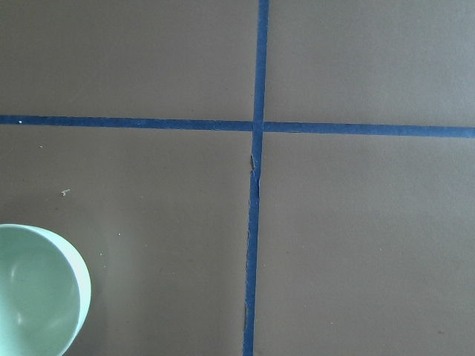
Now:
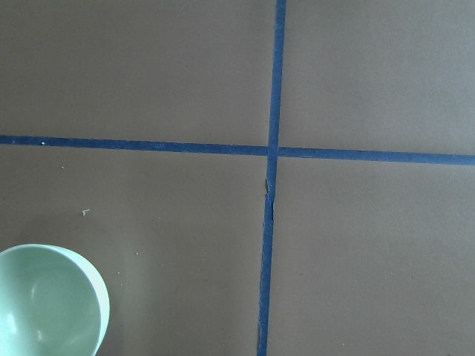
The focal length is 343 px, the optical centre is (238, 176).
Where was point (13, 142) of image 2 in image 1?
out of view
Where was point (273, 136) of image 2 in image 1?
[258, 111]
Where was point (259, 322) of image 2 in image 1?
[245, 303]
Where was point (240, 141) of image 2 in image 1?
[223, 116]
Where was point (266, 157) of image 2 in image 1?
[251, 133]
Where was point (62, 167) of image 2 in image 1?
[40, 146]
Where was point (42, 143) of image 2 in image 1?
[19, 122]
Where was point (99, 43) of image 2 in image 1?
[76, 16]
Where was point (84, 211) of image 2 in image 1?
[65, 192]
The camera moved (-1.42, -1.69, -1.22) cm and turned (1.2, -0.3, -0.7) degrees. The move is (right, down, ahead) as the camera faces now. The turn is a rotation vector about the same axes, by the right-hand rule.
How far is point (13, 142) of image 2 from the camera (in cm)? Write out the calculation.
Match in image 1: out of view, so can't triangulate
Estimated depth ~ 38.3 cm
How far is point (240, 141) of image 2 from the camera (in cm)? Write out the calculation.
Match in image 1: (223, 116)
Lens distortion: small
With the camera's turn undone = (223, 116) rotated by (-1.2, 0.3, 0.7) degrees = (226, 123)
Disparity in y = 123 - 141 = -18 px
Pixels from centre = 123 - 176 = -53 px
Depth = (focal length * move down - pixels from centre * move ahead) / disparity = (343 * (-1.69) - (-53) * (-1.22)) / (-18) = (-579.67 - 64.66) / (-18) = -644.33 / (-18) = 35.8 cm
